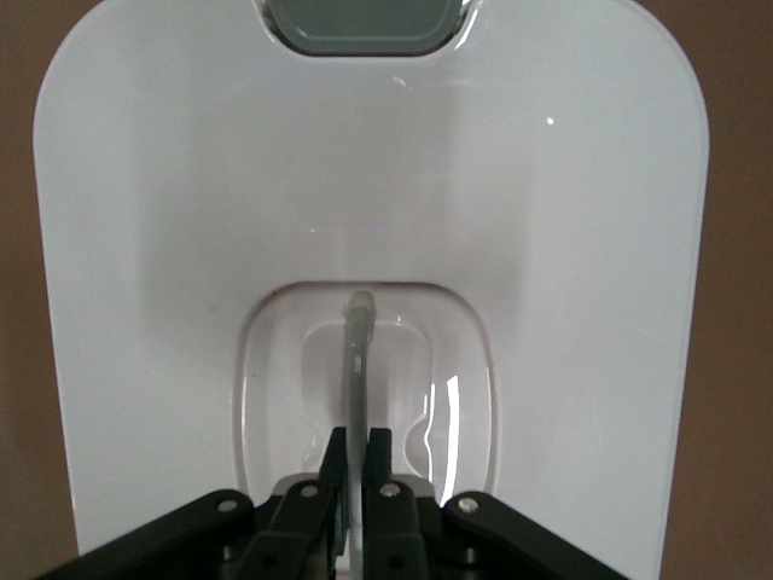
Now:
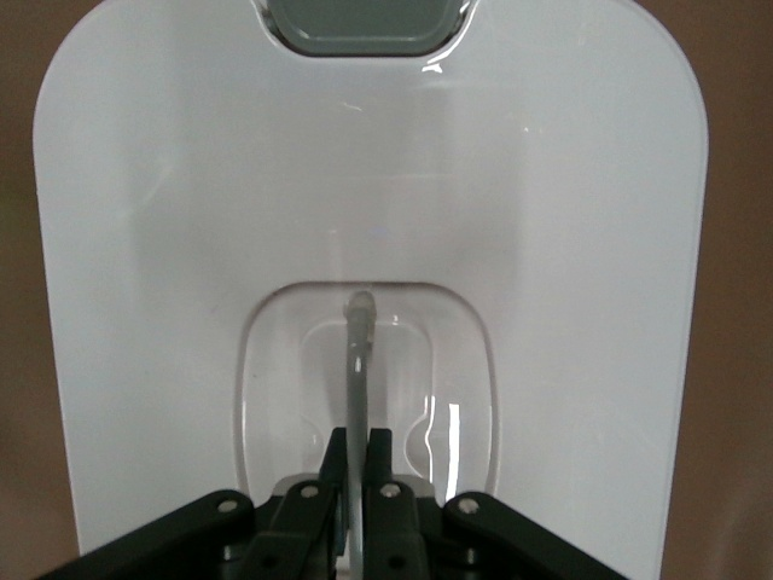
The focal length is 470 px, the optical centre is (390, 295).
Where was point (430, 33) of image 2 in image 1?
moved
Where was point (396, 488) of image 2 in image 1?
on the gripper
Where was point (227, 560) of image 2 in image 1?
on the gripper
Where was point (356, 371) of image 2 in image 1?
moved
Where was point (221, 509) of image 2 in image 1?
on the gripper
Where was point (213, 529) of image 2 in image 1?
on the gripper
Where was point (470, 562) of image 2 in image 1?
on the gripper
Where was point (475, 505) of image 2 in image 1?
on the gripper
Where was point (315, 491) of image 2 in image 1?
on the gripper
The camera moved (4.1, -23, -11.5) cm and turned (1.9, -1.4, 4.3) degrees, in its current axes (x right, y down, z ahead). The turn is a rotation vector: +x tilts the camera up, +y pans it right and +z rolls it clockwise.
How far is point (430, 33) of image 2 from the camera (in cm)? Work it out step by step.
In image 1: it moved, so can't triangulate
Estimated depth ≈ 14.4 cm
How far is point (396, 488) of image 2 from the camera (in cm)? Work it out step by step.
In image 1: it moves with the camera, so can't triangulate
Estimated depth ≈ 11.9 cm
